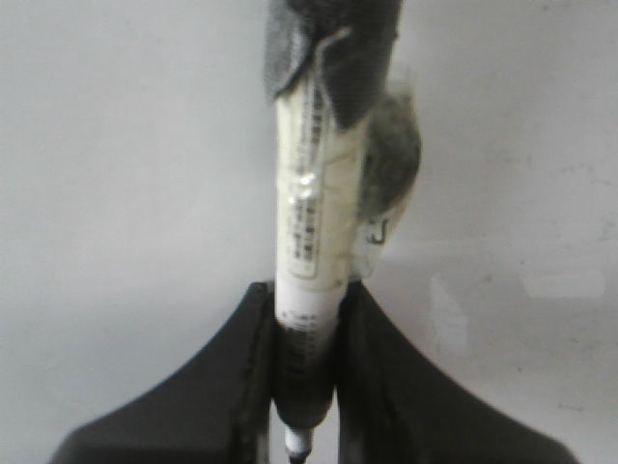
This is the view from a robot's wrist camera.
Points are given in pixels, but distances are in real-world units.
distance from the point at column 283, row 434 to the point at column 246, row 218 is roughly 2.6 in
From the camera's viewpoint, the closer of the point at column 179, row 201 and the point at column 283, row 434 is the point at column 179, row 201.
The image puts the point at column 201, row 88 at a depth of 3.9 in.
